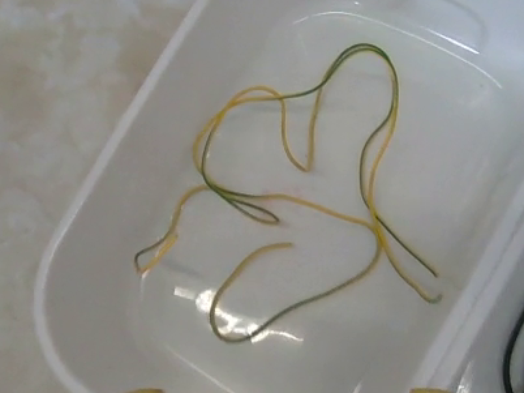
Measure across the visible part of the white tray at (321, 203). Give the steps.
Actual span ≈ 16.3 cm
Opposite edges: (136, 96), (477, 293)
Span in the image = sqrt((477 - 136)^2 + (293 - 96)^2) = 394 px
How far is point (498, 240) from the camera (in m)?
0.187
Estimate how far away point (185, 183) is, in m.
0.277
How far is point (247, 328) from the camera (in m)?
0.262
